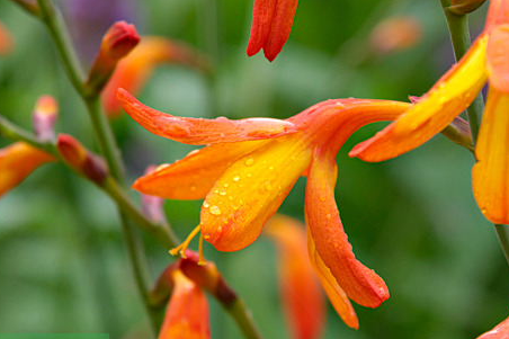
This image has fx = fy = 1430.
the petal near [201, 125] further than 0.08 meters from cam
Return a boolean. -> True
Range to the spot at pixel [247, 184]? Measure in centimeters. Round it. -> The spot at pixel [247, 184] sits about 19 centimeters away.
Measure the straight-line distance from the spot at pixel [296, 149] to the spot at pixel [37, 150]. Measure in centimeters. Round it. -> ~5 centimeters
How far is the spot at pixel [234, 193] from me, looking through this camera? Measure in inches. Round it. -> It's about 8 inches away.
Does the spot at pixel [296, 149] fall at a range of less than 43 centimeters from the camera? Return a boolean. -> True
